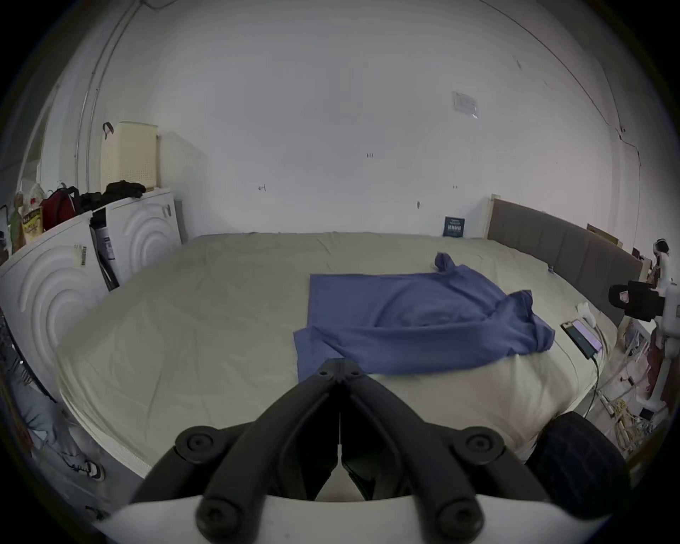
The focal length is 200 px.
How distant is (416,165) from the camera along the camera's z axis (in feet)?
3.632

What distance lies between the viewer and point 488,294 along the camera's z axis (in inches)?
19.66

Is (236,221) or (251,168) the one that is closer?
(251,168)

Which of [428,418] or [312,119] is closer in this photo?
[428,418]

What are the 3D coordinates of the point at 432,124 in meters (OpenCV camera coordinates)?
(0.595, -0.959, 0.982)

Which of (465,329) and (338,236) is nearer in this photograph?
(465,329)

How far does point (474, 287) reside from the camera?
536mm

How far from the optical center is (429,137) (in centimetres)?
102.3

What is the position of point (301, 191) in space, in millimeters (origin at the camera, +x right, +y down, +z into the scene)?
(-234, -496, 1144)

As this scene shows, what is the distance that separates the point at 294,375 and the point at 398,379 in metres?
0.176

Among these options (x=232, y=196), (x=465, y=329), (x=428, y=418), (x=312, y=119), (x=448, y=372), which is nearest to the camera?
(x=428, y=418)

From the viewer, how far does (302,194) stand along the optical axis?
45.35 inches

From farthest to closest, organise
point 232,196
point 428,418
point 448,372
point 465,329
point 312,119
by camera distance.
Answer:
point 232,196 → point 312,119 → point 465,329 → point 448,372 → point 428,418

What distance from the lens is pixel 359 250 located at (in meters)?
0.876

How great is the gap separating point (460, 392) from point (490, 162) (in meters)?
1.594

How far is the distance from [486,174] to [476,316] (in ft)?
4.276

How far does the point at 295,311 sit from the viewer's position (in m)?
0.467

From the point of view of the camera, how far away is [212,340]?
35.6 centimetres

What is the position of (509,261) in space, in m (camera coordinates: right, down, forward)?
(0.869, -0.056, 0.798)

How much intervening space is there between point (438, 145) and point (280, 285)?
1284 mm

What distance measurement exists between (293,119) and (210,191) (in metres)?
0.700

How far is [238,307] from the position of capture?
465mm

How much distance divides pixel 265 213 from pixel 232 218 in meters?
0.242
